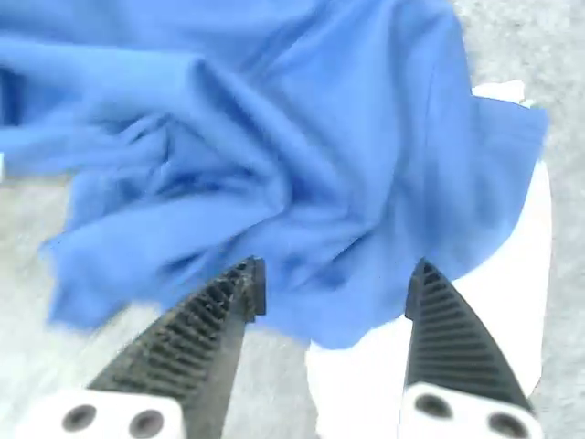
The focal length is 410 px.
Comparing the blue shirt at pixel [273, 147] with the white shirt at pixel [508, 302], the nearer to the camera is the blue shirt.
